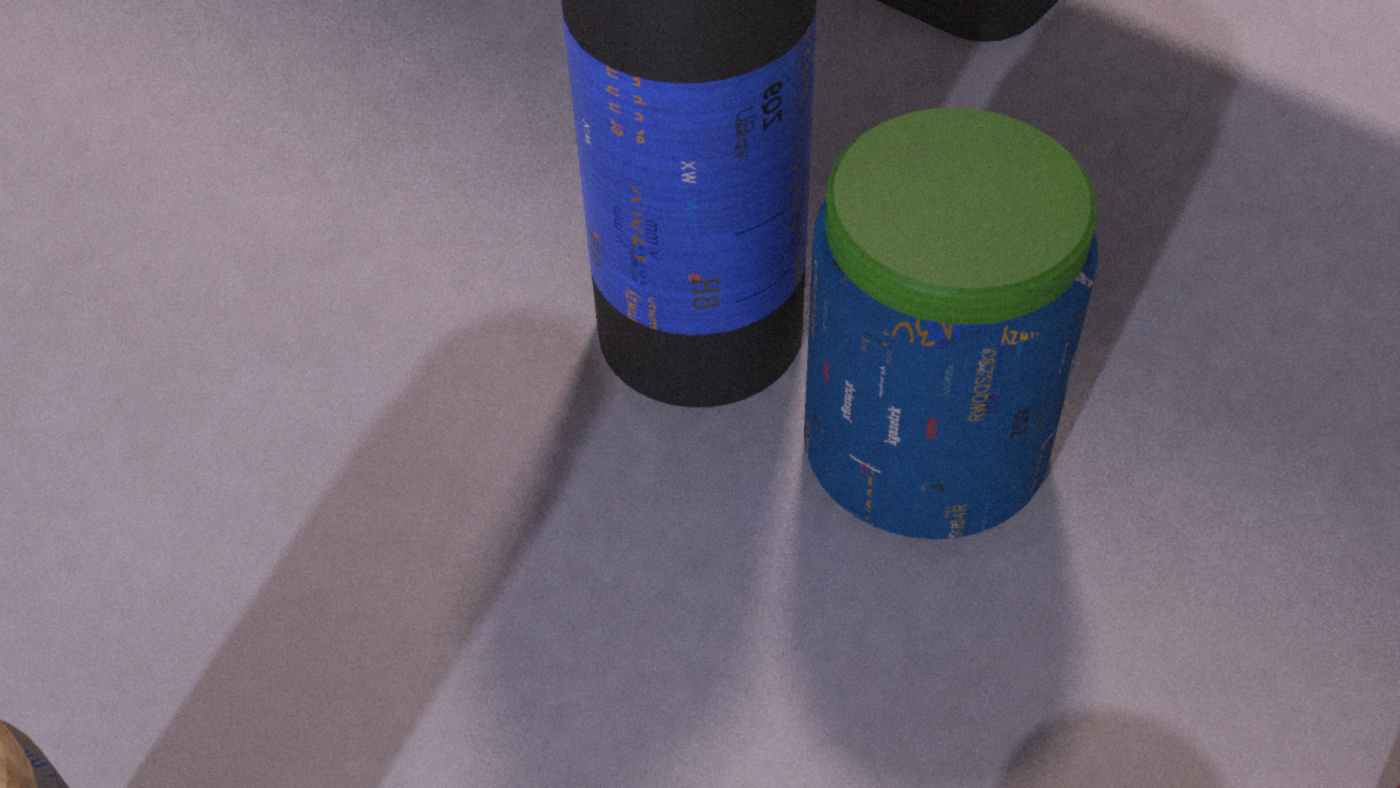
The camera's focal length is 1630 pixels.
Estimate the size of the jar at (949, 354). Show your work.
Actual span: about 13.9 cm
Edges: (941, 538), (961, 108)
Apparent span = sqrt((961 - 941)^2 + (538 - 108)^2) = 430 px
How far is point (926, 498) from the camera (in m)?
0.520
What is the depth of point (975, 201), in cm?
47.0
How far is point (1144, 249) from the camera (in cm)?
62.4
